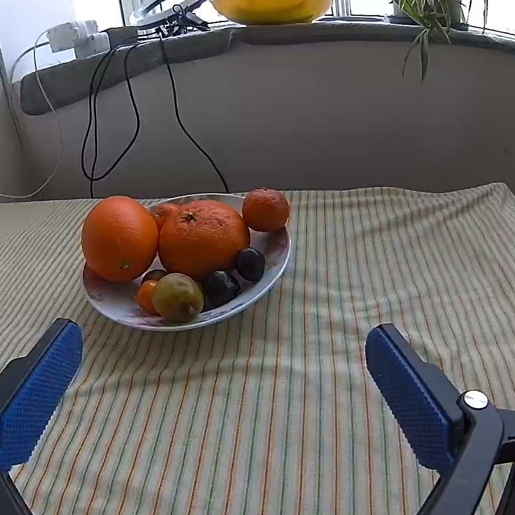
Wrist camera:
> Pushed sideways the short way to the frame's border, which border does the floral white plate at 113,301 hit, right or left?
Left
> Which side of the green fruit at 177,293 would you tap to send it away from the middle of the picture, left or right?
Right
> If someone wrote a plus sign in front of their answer for the length of the green fruit at 177,293 minus the length of the tangerine at 120,237, did they err?
Yes
